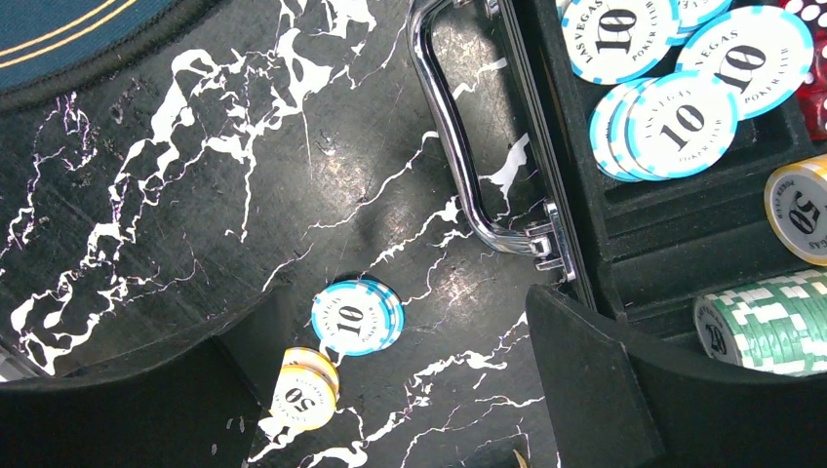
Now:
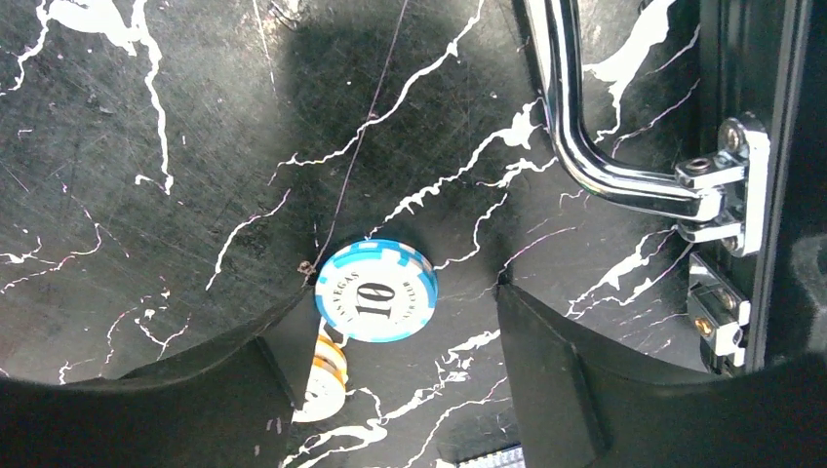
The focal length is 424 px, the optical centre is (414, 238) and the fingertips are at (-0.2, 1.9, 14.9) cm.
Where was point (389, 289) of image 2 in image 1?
[359, 312]
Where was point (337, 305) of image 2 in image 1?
[325, 322]
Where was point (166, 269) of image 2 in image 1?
[229, 294]
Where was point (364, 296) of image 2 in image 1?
[343, 316]
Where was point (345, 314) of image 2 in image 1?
[329, 329]
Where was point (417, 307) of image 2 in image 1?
[378, 328]
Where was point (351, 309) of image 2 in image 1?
[334, 326]
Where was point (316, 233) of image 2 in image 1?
[327, 273]
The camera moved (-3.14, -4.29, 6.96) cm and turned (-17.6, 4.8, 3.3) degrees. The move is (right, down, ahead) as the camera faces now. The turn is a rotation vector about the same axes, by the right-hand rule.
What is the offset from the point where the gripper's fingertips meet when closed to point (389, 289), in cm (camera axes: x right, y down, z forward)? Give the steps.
In image 1: (359, 312)
Lens distortion: small
With the camera's turn undone = (359, 312) rotated by (17.6, -4.8, -3.3) degrees = (323, 185)
Shift in y = 185 − 289 = -104 px
Pixels from centre = 185 − 238 = -53 px
Depth = (focal length × move down − pixels from centre × move ahead) ÷ shift = (424 × (-4.29) − (-53) × 6.96) ÷ (-104) = (-1818.96 − (-368.88)) ÷ (-104) = -1450.08 ÷ (-104) = 13.9 cm
Right of the camera = (x − centre x) × depth ÷ focal length = (389 − 414) × 13.9 ÷ 424 = -0.8 cm
Down from the camera = (y − centre y) × depth ÷ focal length = (289 − 238) × 13.9 ÷ 424 = 1.7 cm
Offset = (right, down, depth) − fingertips = (-0.8, 1.7, 13.9) − (-0.2, 1.9, 14.9) = (-0.6, -0.2, -1.0) cm
Between the fingers? yes
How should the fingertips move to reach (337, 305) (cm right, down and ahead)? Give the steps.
In image 1: (325, 322)
Lens distortion: small
With the camera's turn undone = (325, 322) rotated by (17.6, -4.8, -3.3) degrees = (290, 197)
Shift in y = 197 − 305 = -108 px
Pixels from centre = 197 − 238 = -41 px
Depth = (focal length × move down − pixels from centre × move ahead) ÷ shift = (424 × (-4.29) − (-41) × 6.96) ÷ (-108) = (-1818.96 − (-285.36)) ÷ (-108) = -1533.6 ÷ (-108) = 14.2 cm
Right of the camera = (x − centre x) × depth ÷ focal length = (337 − 414) × 14.2 ÷ 424 = -2.6 cm
Down from the camera = (y − centre y) × depth ÷ focal length = (305 − 238) × 14.2 ÷ 424 = 2.2 cm
Offset = (right, down, depth) − fingertips = (-2.6, 2.2, 14.2) − (-0.2, 1.9, 14.9) = (-2.4, 0.3, -0.7) cm
Between the fingers? maybe
